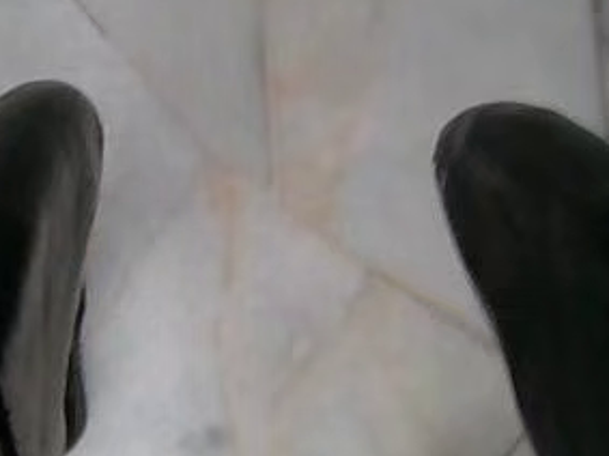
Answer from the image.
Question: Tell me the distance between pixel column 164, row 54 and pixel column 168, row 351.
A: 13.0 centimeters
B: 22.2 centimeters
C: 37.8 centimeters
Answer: B: 22.2 centimeters

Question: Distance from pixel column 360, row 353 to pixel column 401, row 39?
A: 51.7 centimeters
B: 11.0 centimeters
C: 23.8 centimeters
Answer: C: 23.8 centimeters

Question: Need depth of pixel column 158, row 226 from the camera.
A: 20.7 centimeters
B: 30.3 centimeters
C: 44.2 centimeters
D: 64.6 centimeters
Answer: D: 64.6 centimeters

